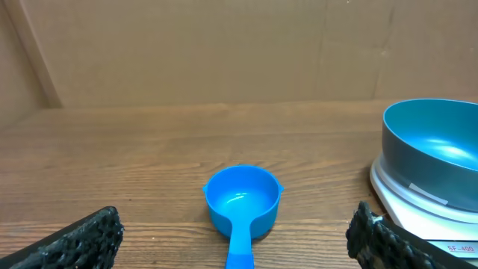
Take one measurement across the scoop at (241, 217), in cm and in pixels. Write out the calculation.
Physical size ≈ 7.2 cm
Endpoints: (214, 225), (277, 207)
Size in the image = √((277 - 214)² + (225 - 207)²) = 66 px
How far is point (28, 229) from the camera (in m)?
0.300
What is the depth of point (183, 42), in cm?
54.8
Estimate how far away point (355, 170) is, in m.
0.370
